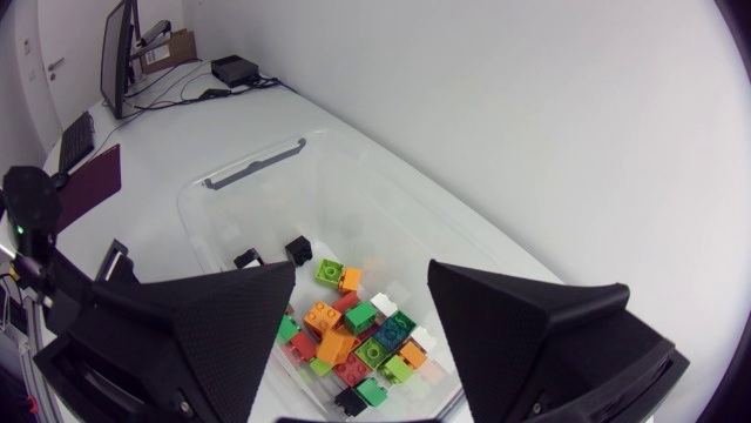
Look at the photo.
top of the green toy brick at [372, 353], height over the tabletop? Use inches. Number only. 1.1
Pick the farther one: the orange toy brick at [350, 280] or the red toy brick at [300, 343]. orange toy brick
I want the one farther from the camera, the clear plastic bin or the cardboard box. cardboard box
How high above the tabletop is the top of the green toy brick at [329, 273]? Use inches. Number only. 1.0
